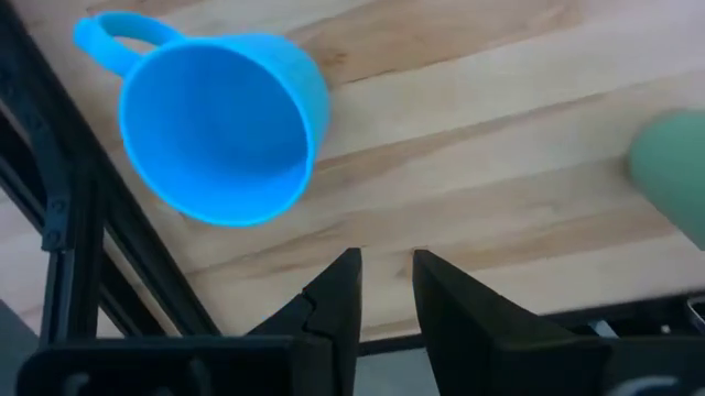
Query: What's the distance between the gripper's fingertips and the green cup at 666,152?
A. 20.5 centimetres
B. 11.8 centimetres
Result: A
